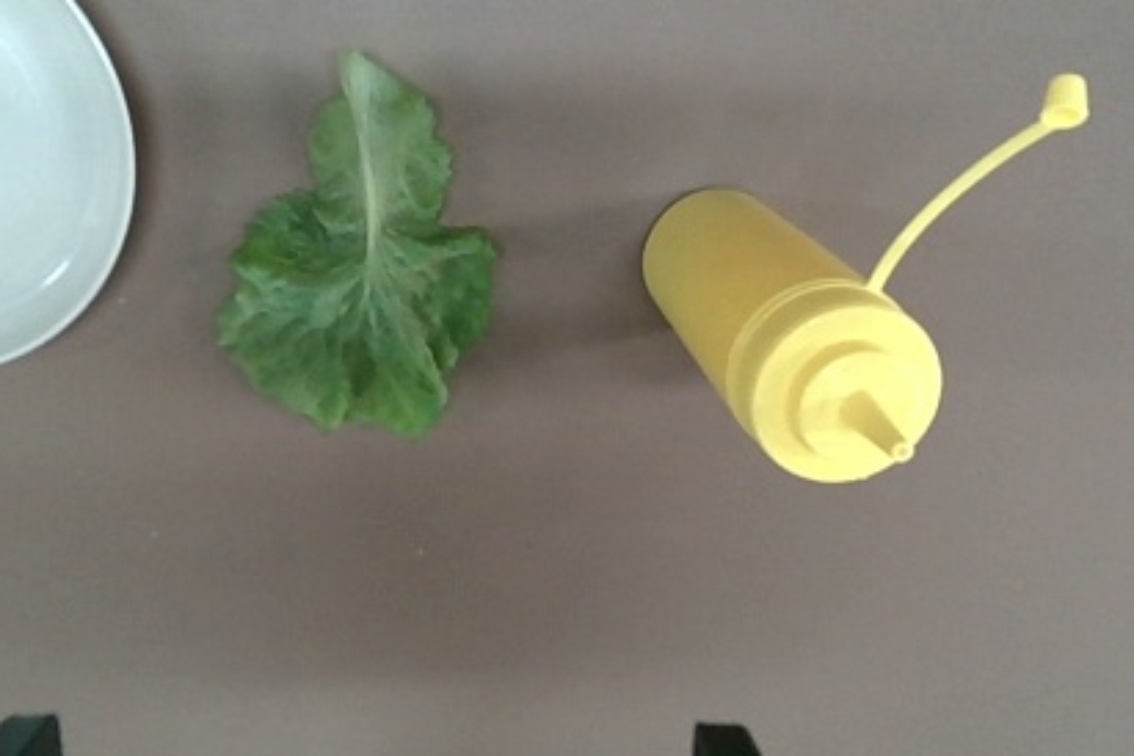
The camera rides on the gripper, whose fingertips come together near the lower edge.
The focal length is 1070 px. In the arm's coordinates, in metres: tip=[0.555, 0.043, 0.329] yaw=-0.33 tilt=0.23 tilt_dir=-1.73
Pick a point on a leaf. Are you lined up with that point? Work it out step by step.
Leaf: at (362, 271)
Spot straight below the gripper: (396, 254)
Gap right in the image ≈ -0.015 m
Gap up in the image ≈ -0.007 m
Image right, in the arm's axes = (cos(yaw), sin(yaw)) = (cos(-0.33), sin(-0.33)) = (0.946, -0.324)
Image up, in the arm's axes = (-sin(yaw), cos(yaw)) = (0.324, 0.946)
Move = gap right × image right + gap up × image up = -0.015 × (0.946, -0.324) + (-0.007) × (0.324, 0.946) = (-0.016, -0.002) m
Target = tip + move = (0.555, 0.043) + (-0.016, -0.002) = (0.539, 0.041) m
Distance to move = √((-0.016)² + (-0.002)²) = 0.016 m
Lined up (within 0.02 m)? 0.016 < 0.02, so yes
